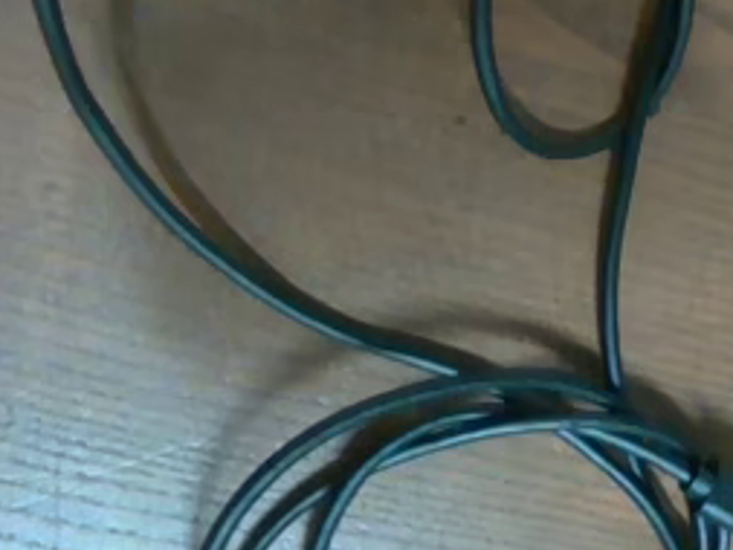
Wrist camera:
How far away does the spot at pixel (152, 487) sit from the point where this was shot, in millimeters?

The spot at pixel (152, 487) sits about 217mm away.

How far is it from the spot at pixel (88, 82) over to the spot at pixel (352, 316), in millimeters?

About 75mm apart.

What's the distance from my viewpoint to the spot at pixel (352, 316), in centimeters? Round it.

The spot at pixel (352, 316) sits about 22cm away.

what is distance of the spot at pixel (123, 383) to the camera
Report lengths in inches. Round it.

Maybe 8in.

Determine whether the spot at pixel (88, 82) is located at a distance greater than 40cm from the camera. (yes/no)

no

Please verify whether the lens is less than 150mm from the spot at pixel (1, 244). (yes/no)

no

